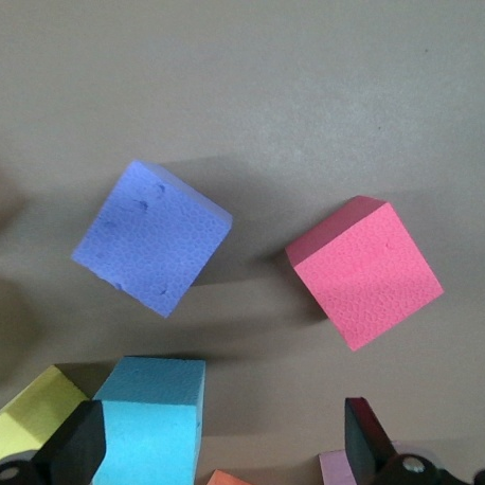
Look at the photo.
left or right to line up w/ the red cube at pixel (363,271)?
right

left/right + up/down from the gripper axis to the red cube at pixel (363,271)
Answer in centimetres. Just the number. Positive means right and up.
(7.0, 4.5)

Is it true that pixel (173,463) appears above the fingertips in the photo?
no

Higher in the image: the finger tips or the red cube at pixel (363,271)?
the red cube at pixel (363,271)

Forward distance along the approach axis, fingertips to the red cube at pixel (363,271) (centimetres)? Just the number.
5.7

